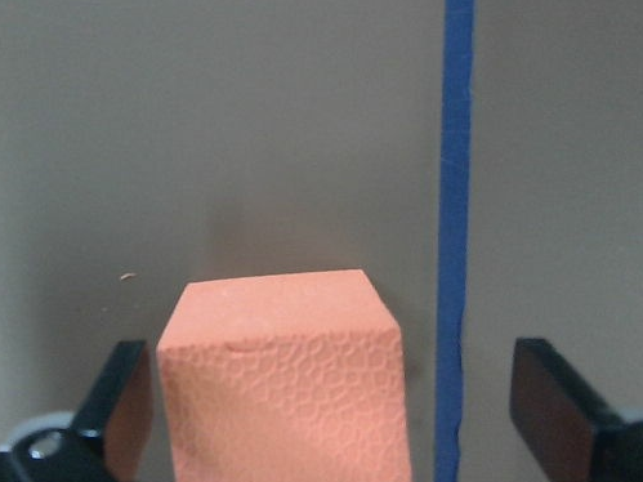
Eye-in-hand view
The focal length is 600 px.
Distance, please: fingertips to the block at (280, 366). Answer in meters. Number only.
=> 0.02
